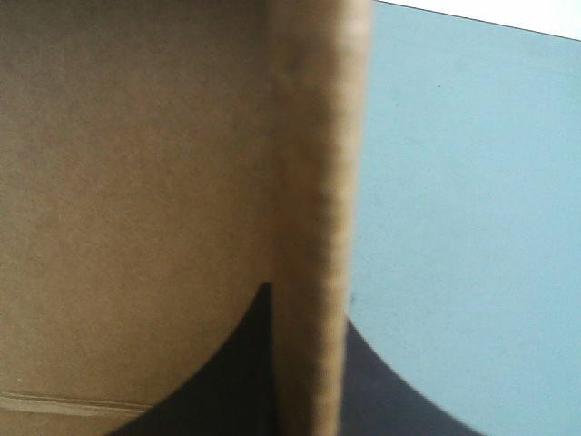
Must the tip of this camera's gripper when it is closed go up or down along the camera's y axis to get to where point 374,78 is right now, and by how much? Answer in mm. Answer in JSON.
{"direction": "up", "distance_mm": 165}

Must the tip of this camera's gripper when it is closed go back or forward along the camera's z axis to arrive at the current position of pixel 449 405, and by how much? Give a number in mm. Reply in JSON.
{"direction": "forward", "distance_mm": 256}

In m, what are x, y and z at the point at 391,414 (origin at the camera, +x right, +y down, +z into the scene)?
(0.015, 0.031, 0.065)

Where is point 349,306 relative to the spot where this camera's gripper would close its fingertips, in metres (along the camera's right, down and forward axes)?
(0.054, 0.068, 0.287)

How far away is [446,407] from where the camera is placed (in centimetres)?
37.8

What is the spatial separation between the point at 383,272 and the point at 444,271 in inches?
2.24

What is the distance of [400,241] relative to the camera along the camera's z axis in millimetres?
433

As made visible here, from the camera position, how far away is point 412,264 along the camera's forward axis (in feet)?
1.393

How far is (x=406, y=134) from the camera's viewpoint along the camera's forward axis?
1.570 ft

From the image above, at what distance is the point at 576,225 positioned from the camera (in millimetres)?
440

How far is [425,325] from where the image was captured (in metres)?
0.403

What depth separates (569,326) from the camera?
0.403 meters

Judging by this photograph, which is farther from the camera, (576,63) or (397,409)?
(576,63)

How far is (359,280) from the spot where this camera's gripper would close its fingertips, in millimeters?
307

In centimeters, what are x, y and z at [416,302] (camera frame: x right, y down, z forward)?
(11.6, 9.7, 41.1)

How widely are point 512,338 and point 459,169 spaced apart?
167mm

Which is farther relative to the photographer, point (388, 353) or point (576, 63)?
point (576, 63)

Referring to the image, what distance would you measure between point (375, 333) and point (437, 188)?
15.9 cm

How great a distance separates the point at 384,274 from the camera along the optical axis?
1.380ft

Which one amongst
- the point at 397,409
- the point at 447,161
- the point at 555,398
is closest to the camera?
the point at 397,409

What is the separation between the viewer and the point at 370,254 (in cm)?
42.8

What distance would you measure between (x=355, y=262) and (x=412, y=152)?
136 mm

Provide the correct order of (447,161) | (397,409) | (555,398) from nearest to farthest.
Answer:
(397,409) < (555,398) < (447,161)

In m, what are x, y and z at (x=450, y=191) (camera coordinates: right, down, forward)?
(0.162, -0.006, 0.454)

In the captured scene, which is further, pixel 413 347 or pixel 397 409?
pixel 413 347

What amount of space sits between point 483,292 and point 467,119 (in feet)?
0.608

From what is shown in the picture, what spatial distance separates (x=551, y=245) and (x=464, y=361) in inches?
5.63
